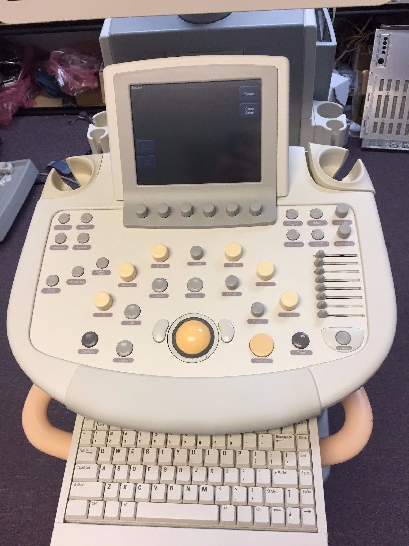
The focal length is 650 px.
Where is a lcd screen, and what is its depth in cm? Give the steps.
Location: (197, 131)
Opposite edges: (134, 135), (260, 129)
Span in the image = sqrt((260 - 134)^2 + (135 - 129)^2) = 126 px
Actual span: about 17.4 cm
Depth = focal length * actual span / span in the image = 650 * 17.4 / 126 = 89.8 cm
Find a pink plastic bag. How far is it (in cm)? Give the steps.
Location: (75, 68)
Opposite edges: (44, 65), (98, 70)
Span in the image = sqrt((98 - 44)^2 + (70 - 65)^2) = 54 px
Actual span: about 16.9 cm
Depth = focal length * actual span / span in the image = 650 * 16.9 / 54 = 203.4 cm
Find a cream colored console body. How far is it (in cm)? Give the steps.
Location: (204, 301)
Opposite edges: (10, 312), (392, 290)
Span in the image = sqrt((392 - 10)^2 + (312 - 290)^2) = 383 px
Actual span: about 49.6 cm
Depth = focal length * actual span / span in the image = 650 * 49.6 / 383 = 84.2 cm
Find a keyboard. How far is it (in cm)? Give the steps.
Location: (195, 479)
Opposite edges: (66, 475), (321, 482)
Span in the image = sqrt((321 - 66)^2 + (482 - 475)^2) = 255 px
Actual span: about 33.1 cm
Depth = focal length * actual span / span in the image = 650 * 33.1 / 255 = 84.4 cm
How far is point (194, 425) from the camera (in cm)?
77.7
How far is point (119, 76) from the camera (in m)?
0.866
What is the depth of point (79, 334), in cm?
83.5
